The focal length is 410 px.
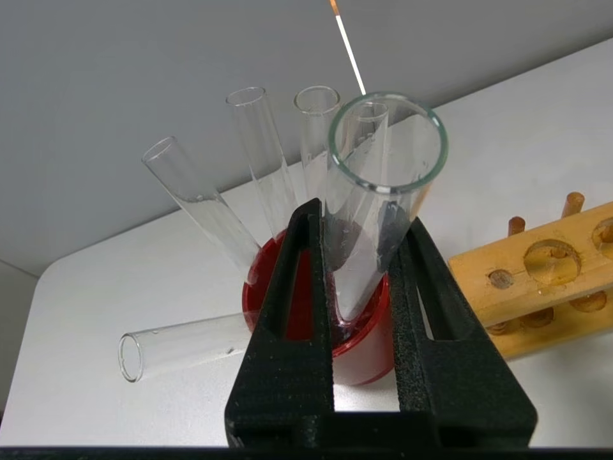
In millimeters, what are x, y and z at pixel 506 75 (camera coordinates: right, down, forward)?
(176, -136, 356)

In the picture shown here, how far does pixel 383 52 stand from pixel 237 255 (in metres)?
0.204

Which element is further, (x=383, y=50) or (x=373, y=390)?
(x=383, y=50)

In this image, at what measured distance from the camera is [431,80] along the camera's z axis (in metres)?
0.349

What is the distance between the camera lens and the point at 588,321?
226mm

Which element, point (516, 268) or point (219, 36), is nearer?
point (516, 268)

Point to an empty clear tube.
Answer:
(381, 192)

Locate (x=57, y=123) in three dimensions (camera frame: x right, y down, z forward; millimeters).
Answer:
(-195, -83, 324)

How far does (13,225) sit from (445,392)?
0.456 m

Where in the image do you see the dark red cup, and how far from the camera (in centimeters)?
(359, 358), 20.8 centimeters

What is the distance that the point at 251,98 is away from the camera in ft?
0.596

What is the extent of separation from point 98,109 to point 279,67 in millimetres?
144

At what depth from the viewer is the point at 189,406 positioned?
0.309 meters

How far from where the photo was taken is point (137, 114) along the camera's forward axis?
1.085 feet

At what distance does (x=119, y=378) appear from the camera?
0.345 m

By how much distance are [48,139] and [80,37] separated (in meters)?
0.099

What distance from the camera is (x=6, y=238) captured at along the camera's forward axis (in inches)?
16.44

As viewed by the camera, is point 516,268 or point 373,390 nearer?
point 516,268

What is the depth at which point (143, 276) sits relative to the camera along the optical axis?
0.395m
